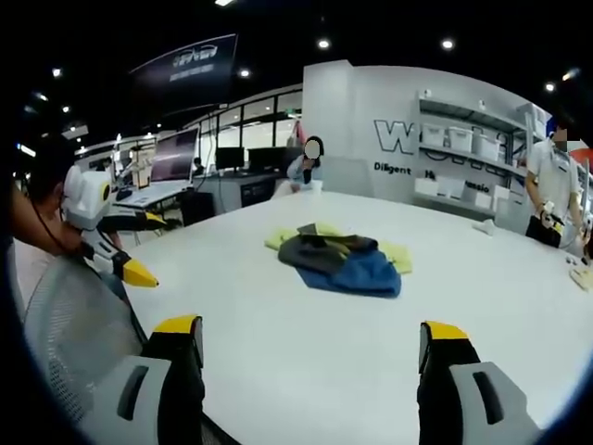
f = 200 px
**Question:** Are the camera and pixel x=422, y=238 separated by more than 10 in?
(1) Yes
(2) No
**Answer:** 1

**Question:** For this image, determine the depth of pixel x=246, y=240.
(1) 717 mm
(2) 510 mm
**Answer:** 2

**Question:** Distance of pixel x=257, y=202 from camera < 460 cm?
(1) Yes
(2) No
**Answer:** 1

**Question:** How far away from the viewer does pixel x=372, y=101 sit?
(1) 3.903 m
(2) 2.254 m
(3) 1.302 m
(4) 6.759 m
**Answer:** 2

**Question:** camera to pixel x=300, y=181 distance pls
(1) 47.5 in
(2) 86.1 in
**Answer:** 2

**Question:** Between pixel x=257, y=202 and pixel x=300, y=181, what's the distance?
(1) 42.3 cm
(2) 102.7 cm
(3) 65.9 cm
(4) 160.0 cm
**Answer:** 3

